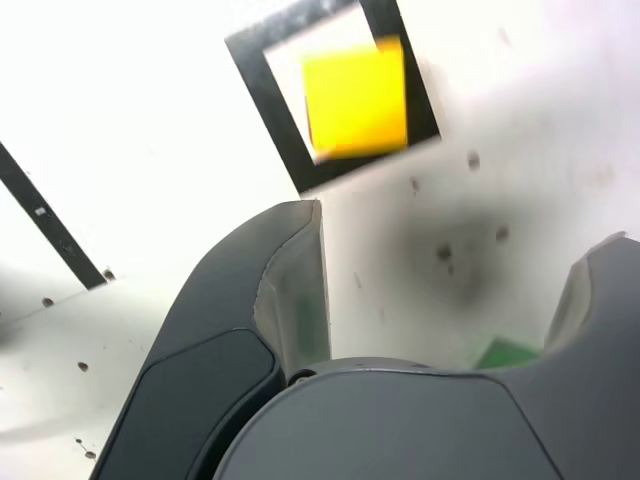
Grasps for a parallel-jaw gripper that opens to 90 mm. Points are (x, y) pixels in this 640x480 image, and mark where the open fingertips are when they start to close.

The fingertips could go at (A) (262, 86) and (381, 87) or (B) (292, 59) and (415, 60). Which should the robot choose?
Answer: B

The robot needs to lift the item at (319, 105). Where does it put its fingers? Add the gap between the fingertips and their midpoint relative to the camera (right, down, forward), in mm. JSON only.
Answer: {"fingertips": [[292, 107], [418, 89]], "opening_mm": 71, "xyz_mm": [21, -79, 217]}

